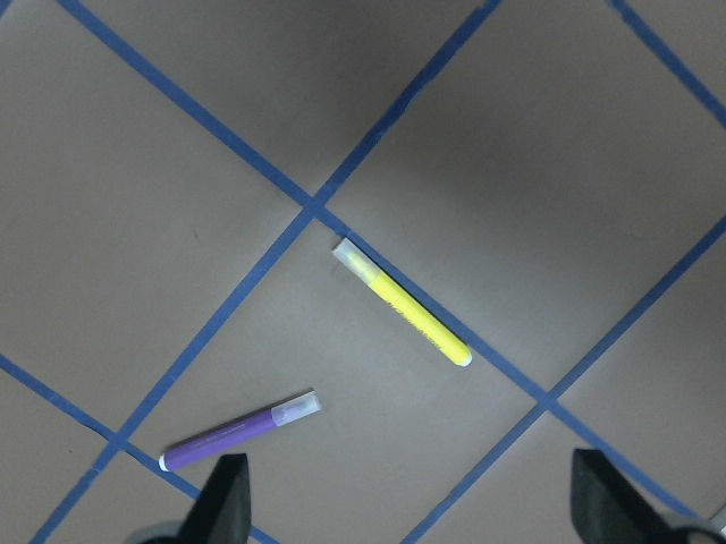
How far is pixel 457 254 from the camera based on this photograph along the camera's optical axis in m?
0.373

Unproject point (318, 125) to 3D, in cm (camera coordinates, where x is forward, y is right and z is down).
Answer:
(34.4, -3.3, -9.6)

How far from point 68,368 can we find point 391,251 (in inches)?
9.84

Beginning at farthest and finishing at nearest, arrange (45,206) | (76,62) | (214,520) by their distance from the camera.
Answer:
(45,206)
(76,62)
(214,520)

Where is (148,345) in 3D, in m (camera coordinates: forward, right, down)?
(0.379, -0.159, 0.054)

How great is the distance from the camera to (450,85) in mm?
341

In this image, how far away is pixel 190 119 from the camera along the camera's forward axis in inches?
13.31

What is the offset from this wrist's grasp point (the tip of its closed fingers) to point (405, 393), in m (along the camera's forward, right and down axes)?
(0.241, 0.017, 0.036)

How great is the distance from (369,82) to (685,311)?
11.31 inches

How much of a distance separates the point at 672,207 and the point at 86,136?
400 mm

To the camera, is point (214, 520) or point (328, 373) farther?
point (328, 373)

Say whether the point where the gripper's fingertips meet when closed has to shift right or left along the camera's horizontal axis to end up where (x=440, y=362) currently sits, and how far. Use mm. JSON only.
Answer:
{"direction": "right", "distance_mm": 43}

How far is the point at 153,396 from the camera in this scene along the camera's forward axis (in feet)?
1.282

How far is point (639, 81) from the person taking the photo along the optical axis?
0.347 metres

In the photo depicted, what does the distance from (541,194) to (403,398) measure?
0.182 metres

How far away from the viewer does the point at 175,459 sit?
0.400 metres

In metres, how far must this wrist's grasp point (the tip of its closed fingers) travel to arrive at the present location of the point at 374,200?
0.226

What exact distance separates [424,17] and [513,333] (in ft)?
0.745

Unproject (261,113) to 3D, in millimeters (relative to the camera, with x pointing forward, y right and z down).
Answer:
(340, -69, -102)

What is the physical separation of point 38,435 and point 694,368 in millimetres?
504

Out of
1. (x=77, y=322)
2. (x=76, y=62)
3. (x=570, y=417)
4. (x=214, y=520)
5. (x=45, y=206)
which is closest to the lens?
(x=214, y=520)

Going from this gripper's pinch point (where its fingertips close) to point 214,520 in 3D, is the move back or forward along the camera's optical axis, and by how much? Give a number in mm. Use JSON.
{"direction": "back", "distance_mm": 48}

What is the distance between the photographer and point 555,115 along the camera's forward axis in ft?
1.147

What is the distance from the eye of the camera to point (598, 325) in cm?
39.2

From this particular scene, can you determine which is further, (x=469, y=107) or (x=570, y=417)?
(x=570, y=417)

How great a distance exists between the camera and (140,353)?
38.1 cm

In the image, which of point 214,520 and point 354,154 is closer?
point 214,520
